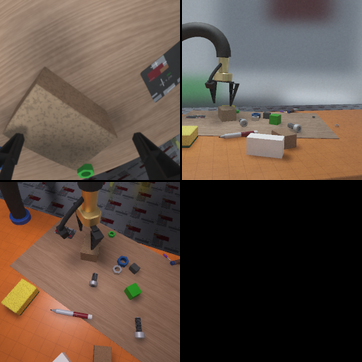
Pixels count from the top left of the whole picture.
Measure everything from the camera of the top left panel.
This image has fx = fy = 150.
How much distance separates the camera from the card at (168, 70)? A rough figure will do.
17 centimetres

What's the z-distance of the spot at (5, 117) from the camera? A rough figure will do.
17 centimetres

checking depth order, the spot at (127, 179) or the box at (61, 122) nearer the camera?
the box at (61, 122)

How far do you reckon the nut at (85, 168) is from the box at (61, 122)? A rough figure will do.
14 centimetres

Estimate how far the spot at (75, 151) lies from the card at (168, 70) in the physical scene. A rough figure will do.
15 centimetres

Quick one: depth of the nut at (85, 168)? A rough figure will do.
21 centimetres

Depth of the spot at (82, 69) from the viewer? A rough figure will do.
16 centimetres

What distance is the spot at (125, 132) from the camera at? A rough figure will do.
21 centimetres

